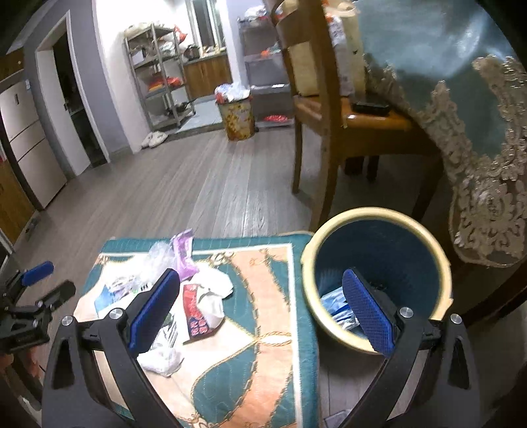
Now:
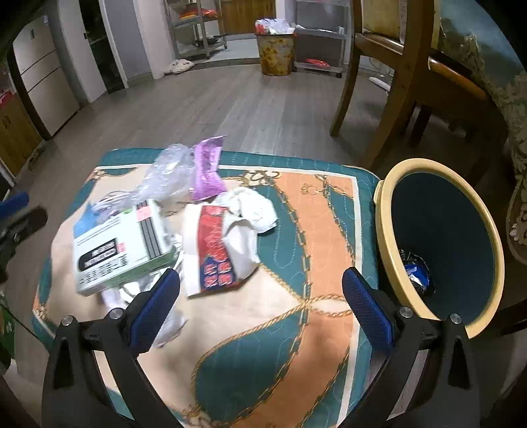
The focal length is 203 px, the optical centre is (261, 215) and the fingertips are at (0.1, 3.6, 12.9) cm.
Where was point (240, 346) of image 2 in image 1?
[219, 370]
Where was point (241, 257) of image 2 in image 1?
[210, 315]
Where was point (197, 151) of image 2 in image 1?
[175, 245]
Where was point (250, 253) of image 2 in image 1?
[216, 312]
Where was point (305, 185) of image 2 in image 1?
[252, 259]
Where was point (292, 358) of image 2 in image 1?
[253, 375]
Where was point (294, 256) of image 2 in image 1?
[247, 310]
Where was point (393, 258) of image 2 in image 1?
[314, 304]
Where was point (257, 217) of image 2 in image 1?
[219, 288]
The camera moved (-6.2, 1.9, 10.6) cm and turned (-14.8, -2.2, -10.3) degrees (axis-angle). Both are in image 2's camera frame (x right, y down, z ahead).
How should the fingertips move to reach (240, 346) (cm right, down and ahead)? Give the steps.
Same point in image 1: (219, 370)
Lens distortion: too large to triangulate
Depth ≈ 15.5 cm
Right of the camera ≈ -1.9 cm
Down from the camera ≈ 11.9 cm
From the fingertips = (right, down, depth) − fingertips = (-1.9, 11.9, 15.5) − (0.1, 3.6, 12.9) = (-2.0, 8.3, 2.6) cm
If I closed now, would that point be between the fingertips? no
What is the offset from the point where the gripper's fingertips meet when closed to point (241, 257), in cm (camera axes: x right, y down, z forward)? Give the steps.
Same point in image 1: (210, 315)
Lens distortion: too large to triangulate
Depth ≈ 16.9 cm
Right of the camera = (x − centre x) × depth ÷ focal length = (241 − 261) × 16.9 ÷ 203 = -1.7 cm
Down from the camera = (y − centre y) × depth ÷ focal length = (257 − 215) × 16.9 ÷ 203 = 3.5 cm
From the fingertips = (right, down, depth) − fingertips = (-1.7, 3.5, 16.9) − (0.1, 3.6, 12.9) = (-1.8, -0.1, 4.0) cm
If I closed now, would that point be between the fingertips? no
